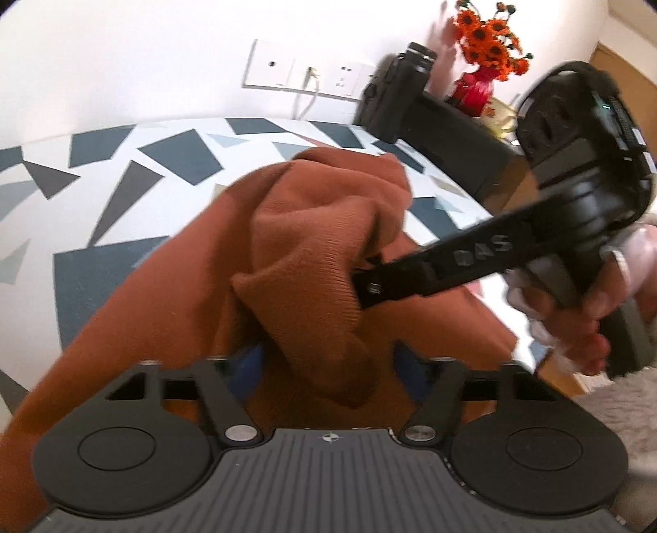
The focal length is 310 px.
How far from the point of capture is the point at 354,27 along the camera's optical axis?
1.434 feet

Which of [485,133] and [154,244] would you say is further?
[485,133]

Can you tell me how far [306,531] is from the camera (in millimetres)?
34

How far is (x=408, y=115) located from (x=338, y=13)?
30.2 cm

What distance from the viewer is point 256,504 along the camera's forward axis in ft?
0.13

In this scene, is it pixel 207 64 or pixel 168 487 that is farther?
pixel 207 64

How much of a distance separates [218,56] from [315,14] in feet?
0.60

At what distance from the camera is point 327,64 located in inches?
18.81

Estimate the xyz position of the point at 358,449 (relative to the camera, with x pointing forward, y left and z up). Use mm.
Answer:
(55, -6, -37)

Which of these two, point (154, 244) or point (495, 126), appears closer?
point (154, 244)

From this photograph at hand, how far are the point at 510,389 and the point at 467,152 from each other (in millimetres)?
631

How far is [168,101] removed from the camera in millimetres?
368

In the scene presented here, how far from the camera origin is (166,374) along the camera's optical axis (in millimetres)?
84

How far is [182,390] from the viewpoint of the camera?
8.2 centimetres

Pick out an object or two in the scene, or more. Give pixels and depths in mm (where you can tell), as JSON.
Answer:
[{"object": "rust-brown sweater", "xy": [296, 254]}, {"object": "bed", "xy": [173, 164], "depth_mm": 316}]

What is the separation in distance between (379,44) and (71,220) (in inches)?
24.15

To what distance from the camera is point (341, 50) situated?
1.534ft

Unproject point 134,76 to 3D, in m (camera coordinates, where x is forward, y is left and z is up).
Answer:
(0.303, 0.278, 0.279)
